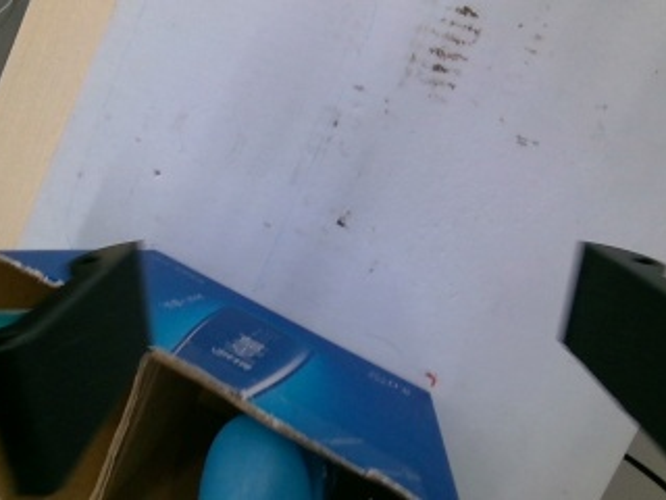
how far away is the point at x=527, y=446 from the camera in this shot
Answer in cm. 33.8 centimeters
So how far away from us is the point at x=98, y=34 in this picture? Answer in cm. 36.5 centimeters
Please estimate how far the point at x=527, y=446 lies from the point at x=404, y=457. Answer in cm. 17.3 centimeters
